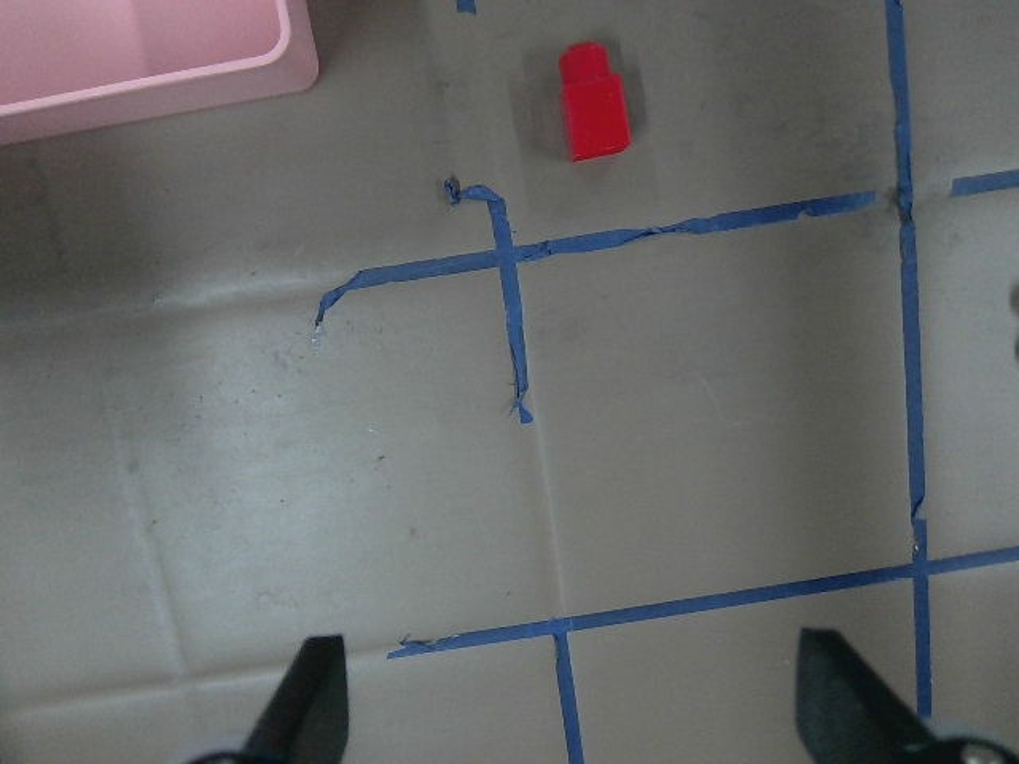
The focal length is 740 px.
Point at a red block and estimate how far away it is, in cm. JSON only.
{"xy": [593, 88], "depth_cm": 39.0}
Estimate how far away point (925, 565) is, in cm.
48.7
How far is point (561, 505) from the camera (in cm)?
47.0
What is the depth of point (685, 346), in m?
0.45
